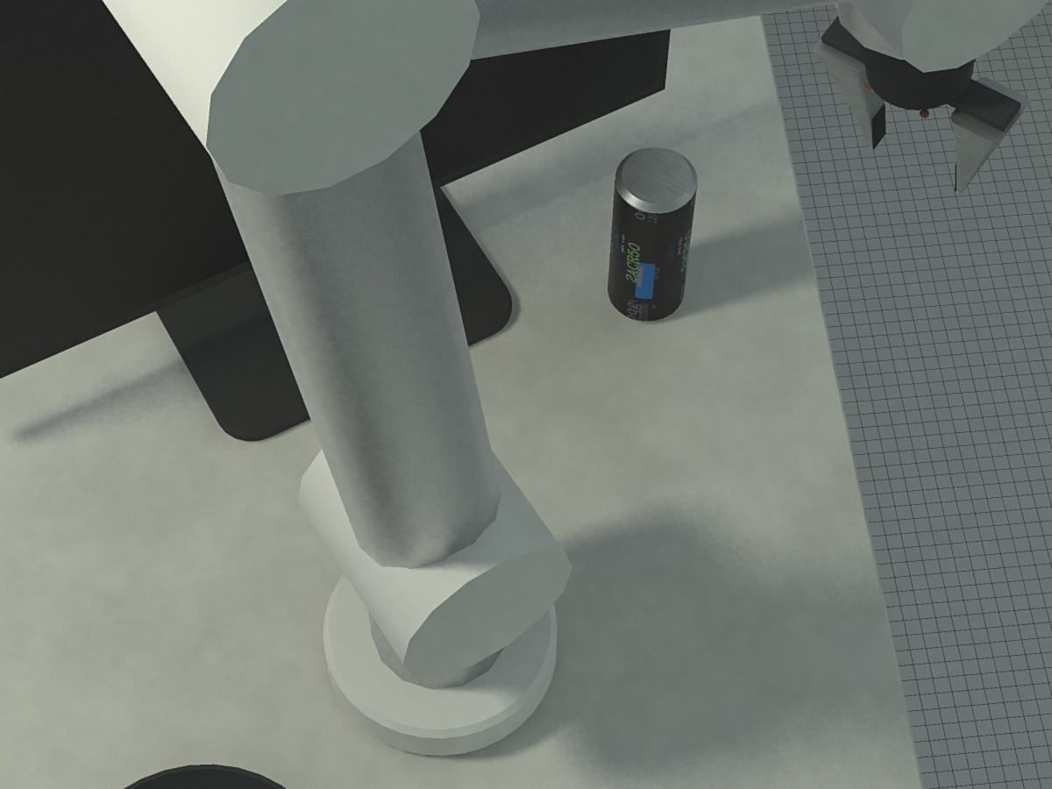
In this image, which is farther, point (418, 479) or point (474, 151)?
point (474, 151)

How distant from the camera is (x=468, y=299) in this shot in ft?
4.76

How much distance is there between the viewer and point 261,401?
4.617ft

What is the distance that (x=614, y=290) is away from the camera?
143.9 centimetres

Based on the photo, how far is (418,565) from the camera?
44.39 inches

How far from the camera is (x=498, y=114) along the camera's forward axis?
139.1 cm

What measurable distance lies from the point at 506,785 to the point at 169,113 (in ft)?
1.47

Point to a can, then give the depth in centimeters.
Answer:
(650, 233), 136.2 centimeters

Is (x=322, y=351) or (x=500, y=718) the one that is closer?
(x=322, y=351)

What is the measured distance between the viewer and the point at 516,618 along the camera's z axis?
119.1 centimetres

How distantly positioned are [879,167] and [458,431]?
157.5 cm

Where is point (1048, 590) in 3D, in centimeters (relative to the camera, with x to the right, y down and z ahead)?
(54.9, 20.6, 221.5)

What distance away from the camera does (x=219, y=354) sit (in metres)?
1.43

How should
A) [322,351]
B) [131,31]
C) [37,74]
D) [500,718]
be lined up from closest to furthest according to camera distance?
[131,31], [322,351], [37,74], [500,718]

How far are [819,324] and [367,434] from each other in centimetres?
54.3

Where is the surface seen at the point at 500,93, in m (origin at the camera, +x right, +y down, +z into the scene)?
(-0.017, -0.196, 1.374)

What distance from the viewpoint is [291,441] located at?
140.3cm

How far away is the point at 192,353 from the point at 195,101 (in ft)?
2.38
